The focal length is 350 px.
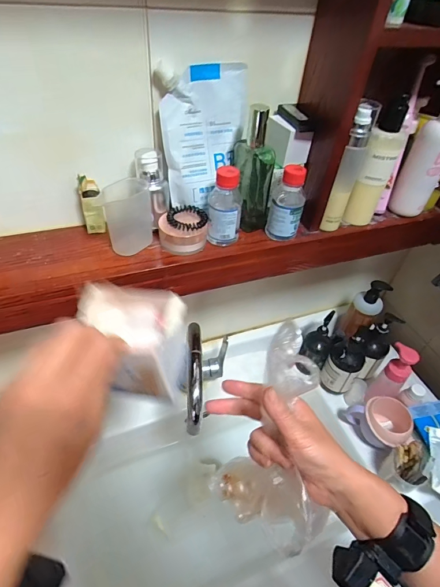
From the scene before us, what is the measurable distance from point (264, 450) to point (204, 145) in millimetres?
375

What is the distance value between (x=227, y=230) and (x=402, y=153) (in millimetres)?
302

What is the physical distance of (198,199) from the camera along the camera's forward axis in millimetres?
482

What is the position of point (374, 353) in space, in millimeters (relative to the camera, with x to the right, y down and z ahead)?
(336, 130, 766)

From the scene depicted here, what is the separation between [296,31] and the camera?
43.1 cm

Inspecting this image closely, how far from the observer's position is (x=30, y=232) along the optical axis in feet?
1.586

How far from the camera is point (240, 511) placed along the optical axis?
394mm

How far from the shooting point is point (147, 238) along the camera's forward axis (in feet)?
1.549

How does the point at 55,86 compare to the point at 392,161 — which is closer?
the point at 55,86

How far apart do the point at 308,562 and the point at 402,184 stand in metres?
0.616

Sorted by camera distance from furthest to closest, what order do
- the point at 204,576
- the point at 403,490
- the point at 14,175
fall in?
1. the point at 204,576
2. the point at 403,490
3. the point at 14,175

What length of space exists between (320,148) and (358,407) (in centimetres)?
53.0

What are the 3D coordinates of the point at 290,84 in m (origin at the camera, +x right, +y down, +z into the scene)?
(0.095, -0.280, 0.472)

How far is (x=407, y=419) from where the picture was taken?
0.727m

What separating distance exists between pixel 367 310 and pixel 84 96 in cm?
68.3

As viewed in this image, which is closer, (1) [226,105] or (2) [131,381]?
(2) [131,381]

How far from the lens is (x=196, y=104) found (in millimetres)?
432

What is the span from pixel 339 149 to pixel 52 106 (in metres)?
0.358

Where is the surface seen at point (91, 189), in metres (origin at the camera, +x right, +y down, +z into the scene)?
(-0.167, -0.136, 0.460)

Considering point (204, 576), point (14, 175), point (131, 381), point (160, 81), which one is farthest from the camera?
point (204, 576)

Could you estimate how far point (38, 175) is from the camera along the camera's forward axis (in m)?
0.465

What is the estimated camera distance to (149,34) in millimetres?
377

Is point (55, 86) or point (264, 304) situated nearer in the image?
point (55, 86)
